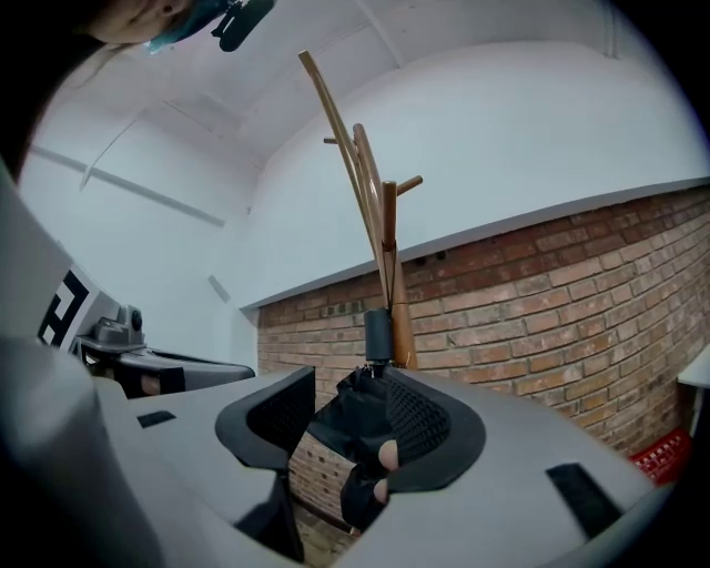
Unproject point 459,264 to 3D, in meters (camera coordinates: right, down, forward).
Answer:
(0.348, -0.060, 0.501)

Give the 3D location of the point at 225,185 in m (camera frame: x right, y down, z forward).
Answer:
(-1.185, -0.893, 1.191)

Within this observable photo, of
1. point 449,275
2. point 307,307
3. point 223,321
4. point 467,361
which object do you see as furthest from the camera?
point 223,321

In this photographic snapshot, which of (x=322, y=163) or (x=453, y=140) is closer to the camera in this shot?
(x=453, y=140)

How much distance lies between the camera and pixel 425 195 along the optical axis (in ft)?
1.548

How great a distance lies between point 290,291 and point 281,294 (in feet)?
0.250

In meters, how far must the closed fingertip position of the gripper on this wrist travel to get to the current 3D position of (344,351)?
0.611

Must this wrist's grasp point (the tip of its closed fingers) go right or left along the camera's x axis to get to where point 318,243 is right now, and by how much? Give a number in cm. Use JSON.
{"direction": "left", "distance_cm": 14.3}

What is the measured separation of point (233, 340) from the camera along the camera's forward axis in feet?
3.174

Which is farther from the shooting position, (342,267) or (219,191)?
(219,191)

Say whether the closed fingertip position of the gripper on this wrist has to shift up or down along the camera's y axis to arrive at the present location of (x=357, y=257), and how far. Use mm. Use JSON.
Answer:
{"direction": "up", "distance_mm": 137}

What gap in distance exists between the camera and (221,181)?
1.159m

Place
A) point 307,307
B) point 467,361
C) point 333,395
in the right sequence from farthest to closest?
point 307,307 → point 333,395 → point 467,361

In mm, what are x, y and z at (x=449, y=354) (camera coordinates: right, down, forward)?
(295, 223, 457)

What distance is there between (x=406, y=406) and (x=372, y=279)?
0.606 m

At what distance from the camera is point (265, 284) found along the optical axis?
2.836ft

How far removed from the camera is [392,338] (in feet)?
0.585

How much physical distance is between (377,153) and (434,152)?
0.258m

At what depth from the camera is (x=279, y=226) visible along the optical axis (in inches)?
36.45

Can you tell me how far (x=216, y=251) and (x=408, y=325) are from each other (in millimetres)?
1429

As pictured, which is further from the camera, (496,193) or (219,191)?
(219,191)

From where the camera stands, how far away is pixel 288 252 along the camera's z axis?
2.623 ft

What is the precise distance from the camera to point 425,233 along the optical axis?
1.467 feet

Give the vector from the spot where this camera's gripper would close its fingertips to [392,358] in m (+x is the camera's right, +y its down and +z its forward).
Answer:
(0.047, 0.029, 0.063)

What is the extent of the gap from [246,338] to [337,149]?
4.452 ft

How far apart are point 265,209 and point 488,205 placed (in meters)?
1.337

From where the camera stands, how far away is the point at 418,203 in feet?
1.569
